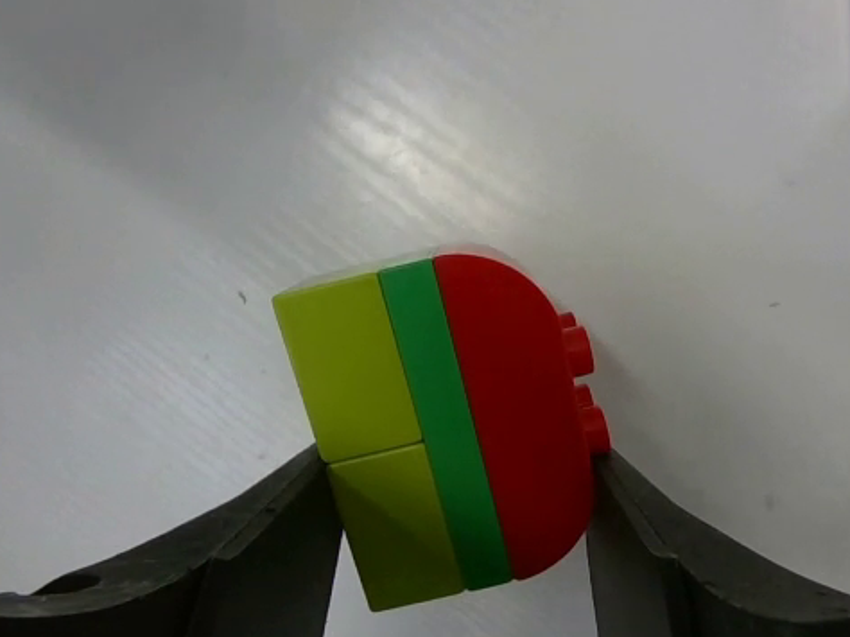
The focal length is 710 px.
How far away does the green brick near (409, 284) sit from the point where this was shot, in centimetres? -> That's 12.1 centimetres.
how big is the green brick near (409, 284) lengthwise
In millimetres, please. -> It's about 61 millimetres long.
